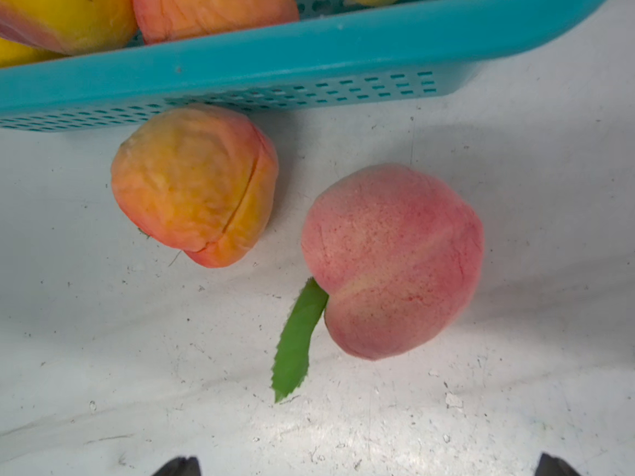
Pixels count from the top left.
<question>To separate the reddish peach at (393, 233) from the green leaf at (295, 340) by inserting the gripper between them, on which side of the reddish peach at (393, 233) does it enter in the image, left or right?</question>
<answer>left</answer>
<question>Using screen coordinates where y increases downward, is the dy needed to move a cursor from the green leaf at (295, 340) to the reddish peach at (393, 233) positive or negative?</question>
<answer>negative</answer>
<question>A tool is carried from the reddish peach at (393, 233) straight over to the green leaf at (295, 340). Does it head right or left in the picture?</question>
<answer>left</answer>
